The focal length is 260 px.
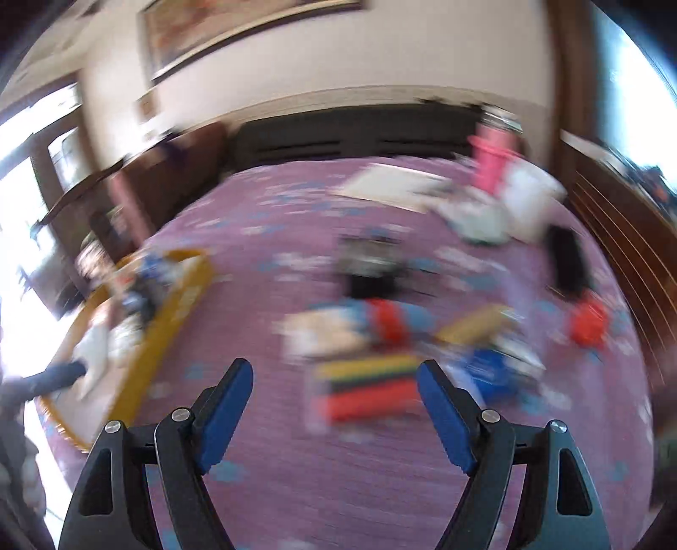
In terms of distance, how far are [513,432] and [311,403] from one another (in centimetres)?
17.6

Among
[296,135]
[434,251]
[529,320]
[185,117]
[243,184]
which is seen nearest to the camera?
[529,320]

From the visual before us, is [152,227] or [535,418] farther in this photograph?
[152,227]

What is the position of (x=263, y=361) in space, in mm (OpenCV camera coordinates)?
(-70, 69, 244)

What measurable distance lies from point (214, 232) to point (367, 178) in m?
0.342

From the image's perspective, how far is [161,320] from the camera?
0.815ft

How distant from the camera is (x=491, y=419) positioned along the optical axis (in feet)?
0.215

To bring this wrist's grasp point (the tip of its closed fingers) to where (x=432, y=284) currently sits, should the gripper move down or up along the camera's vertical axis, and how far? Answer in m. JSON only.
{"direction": "up", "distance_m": 0.045}

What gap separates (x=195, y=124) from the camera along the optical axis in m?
1.610

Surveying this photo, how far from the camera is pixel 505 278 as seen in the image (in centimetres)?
27.0

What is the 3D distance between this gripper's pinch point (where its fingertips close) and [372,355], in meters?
0.115

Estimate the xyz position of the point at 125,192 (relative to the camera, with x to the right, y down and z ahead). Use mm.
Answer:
(-1105, -529, 969)

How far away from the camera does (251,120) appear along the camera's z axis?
1.545 metres

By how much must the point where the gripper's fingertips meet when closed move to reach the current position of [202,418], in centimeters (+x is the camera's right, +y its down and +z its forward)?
(-4.4, 0.4, -6.1)

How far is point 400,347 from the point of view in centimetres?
23.8

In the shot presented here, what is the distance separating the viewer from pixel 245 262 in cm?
36.5

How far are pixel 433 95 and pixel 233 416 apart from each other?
70.25 inches

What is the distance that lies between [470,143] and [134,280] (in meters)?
1.588

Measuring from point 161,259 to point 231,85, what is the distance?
189.1 cm

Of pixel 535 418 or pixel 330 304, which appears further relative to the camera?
pixel 330 304

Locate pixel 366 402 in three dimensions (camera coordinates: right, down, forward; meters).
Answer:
(0.025, 0.085, 0.187)

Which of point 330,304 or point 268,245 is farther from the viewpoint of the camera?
point 268,245

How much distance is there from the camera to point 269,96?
4.609 ft

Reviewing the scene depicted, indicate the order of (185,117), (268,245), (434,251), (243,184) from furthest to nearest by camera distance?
(185,117)
(243,184)
(268,245)
(434,251)

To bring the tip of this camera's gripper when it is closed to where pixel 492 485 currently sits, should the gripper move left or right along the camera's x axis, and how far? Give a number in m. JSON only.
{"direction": "right", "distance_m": 0.037}

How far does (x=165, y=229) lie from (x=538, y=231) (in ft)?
2.460

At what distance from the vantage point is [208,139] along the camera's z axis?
140.6 centimetres
